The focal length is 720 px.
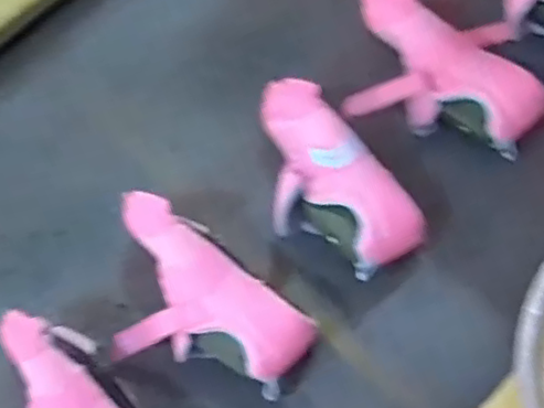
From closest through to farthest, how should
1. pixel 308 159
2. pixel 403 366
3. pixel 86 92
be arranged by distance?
pixel 403 366 < pixel 308 159 < pixel 86 92

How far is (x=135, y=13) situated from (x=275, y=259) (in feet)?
1.51

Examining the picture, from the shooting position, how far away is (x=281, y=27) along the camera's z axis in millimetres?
948

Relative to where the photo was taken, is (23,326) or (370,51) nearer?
(23,326)

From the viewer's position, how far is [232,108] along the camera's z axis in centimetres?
90.6

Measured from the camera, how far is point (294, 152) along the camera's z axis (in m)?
0.77

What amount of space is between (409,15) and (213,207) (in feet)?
1.02

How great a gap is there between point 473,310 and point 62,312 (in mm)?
440

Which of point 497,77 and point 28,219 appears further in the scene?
point 28,219

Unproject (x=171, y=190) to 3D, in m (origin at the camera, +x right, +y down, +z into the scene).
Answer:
(-0.117, -0.015, 0.874)

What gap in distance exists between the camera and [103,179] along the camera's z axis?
90.1 cm

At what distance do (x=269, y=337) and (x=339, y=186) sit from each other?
0.539 ft

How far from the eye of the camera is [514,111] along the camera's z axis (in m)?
0.75

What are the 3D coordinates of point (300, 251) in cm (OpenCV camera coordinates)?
(3.1, 5.2, 76.4)

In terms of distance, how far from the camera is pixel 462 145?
80.1 cm

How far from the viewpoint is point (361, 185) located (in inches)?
27.86

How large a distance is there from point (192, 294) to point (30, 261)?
0.24 metres

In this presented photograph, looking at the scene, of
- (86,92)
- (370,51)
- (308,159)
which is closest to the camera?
(308,159)

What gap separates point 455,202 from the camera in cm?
77.2

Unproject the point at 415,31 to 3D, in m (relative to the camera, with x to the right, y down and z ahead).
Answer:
(0.161, -0.192, 0.807)

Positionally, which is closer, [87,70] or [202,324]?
[202,324]

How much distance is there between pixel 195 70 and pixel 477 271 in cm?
46.3

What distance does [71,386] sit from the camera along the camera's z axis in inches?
26.37
